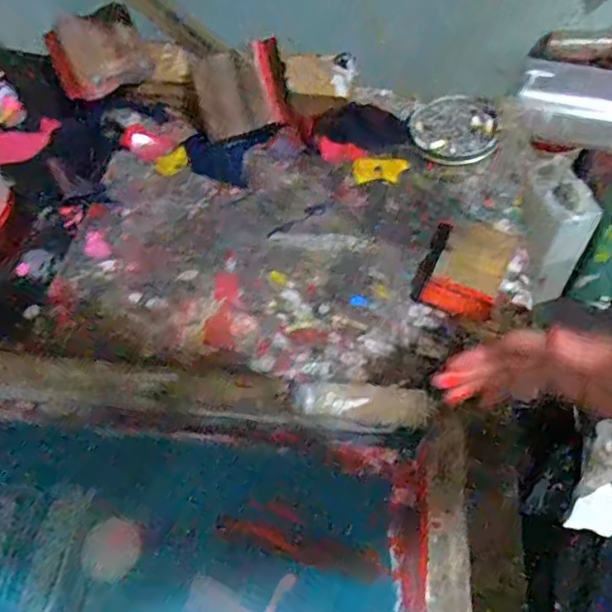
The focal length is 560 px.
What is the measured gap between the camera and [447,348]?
491 millimetres

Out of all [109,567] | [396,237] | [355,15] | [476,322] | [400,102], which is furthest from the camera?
[355,15]

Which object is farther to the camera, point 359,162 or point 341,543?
point 359,162

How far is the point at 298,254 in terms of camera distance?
1.798 feet

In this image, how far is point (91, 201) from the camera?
58.9 cm

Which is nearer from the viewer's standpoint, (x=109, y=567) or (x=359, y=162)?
(x=109, y=567)

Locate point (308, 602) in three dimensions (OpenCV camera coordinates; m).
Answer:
(0.001, 0.209, 0.392)

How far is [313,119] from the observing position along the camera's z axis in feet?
2.025

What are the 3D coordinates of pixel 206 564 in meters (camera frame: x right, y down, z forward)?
(-0.071, 0.186, 0.399)

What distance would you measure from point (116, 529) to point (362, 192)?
1.279 feet

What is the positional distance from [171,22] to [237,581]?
0.579 metres

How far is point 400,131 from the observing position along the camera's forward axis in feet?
2.019

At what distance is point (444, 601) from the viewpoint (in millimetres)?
356

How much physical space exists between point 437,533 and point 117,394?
0.261m

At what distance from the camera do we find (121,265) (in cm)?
54.7

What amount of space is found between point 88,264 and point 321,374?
0.845 ft

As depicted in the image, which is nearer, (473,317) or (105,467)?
(105,467)

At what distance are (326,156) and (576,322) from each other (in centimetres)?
49.3

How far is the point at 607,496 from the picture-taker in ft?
3.327

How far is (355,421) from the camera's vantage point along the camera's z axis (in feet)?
1.396

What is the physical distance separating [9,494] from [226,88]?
43.7 centimetres

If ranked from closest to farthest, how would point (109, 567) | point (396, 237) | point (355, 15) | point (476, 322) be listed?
1. point (109, 567)
2. point (476, 322)
3. point (396, 237)
4. point (355, 15)

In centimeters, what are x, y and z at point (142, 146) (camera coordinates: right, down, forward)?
(-18.3, -17.8, 62.2)
